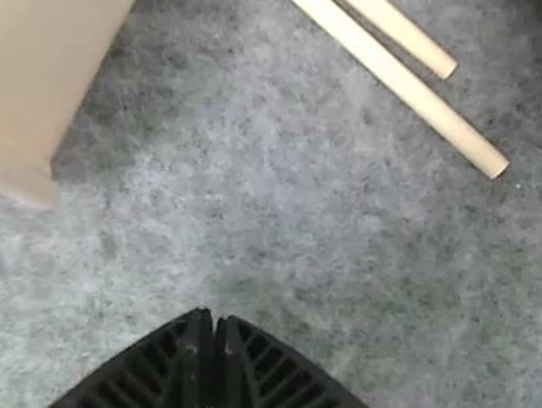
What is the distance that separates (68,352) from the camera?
0.164 metres

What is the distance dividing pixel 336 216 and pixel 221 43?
0.054 m

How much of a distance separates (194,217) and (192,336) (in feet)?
0.162

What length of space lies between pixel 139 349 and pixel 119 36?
88 mm

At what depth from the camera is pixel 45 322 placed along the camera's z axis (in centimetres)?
16.4

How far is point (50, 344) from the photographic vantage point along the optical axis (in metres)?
0.164

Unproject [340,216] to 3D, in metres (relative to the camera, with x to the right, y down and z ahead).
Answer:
(0.018, 0.003, 0.171)

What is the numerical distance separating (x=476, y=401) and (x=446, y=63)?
3.47 inches

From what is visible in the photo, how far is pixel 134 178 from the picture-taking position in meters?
0.168

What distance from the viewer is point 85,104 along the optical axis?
0.552 ft

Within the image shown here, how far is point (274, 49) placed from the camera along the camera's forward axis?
172 mm

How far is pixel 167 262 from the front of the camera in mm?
168

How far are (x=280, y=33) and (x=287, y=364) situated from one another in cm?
9.1

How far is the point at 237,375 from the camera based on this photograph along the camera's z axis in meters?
0.120

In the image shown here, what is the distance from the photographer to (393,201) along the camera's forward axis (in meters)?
0.172

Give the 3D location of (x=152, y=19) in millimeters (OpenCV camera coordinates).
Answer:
(-31, -48, 170)

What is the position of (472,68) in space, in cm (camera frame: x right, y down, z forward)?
(5.3, -3.5, 17.4)
